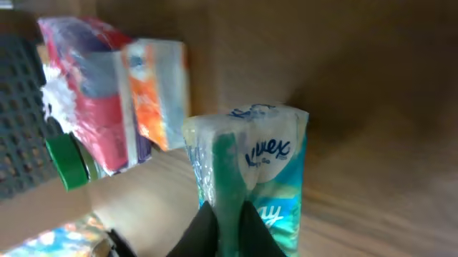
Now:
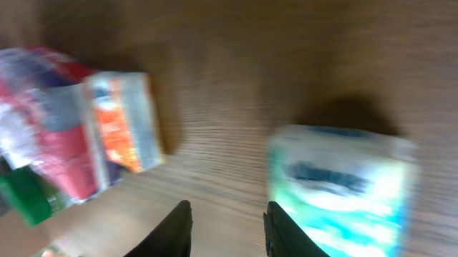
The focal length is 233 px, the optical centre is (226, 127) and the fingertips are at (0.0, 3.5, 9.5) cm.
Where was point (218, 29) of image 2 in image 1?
out of view
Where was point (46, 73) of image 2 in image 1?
[89, 39]
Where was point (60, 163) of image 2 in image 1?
[92, 132]
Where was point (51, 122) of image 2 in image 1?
[86, 88]
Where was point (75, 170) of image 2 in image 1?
[107, 140]
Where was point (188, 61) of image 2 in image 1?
[225, 29]
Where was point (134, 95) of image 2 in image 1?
[166, 64]
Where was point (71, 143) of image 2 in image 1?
[104, 111]
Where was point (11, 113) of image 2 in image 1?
[60, 77]
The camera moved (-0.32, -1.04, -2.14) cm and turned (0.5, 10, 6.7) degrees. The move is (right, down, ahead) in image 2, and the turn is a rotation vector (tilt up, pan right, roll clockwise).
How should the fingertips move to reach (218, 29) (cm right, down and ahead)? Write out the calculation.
In image 1: out of view, so can't triangulate
Depth by eye ~ 12.5 cm
Right of the camera = (x - centre x) * depth / focal length = (218 - 226) * 12.5 / 233 = -0.4 cm
Down from the camera = (y - centre y) * depth / focal length = (29 - 127) * 12.5 / 233 = -5.3 cm
Offset = (right, down, depth) - fingertips = (-0.4, -5.3, 12.5) - (0.0, 3.5, 9.5) = (-0.4, -8.8, 3.0) cm
Between the fingers? no
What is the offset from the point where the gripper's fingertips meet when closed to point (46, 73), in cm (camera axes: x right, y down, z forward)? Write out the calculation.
In image 1: (89, 39)
Lens distortion: small
With the camera's turn undone = (89, 39) rotated by (-0.5, -10, -6.7) degrees = (17, 51)
Parallax in x = 17 - 46 = -29 px
Pixels from centre = 17 - 226 = -209 px
Depth = (focal length * move right - pixels from centre * move ahead) / parallax = (233 * (-0.32) - (-209) * (-2.14)) / (-29) = (-74.56 - 447.26) / (-29) = -521.82 / (-29) = 18.0 cm
Right of the camera ~ -14.1 cm
Down from the camera ~ -4.3 cm
Offset = (right, down, depth) - fingertips = (-14.1, -4.3, 18.0) - (0.0, 3.5, 9.5) = (-14.1, -7.8, 8.5) cm
Between the fingers? no
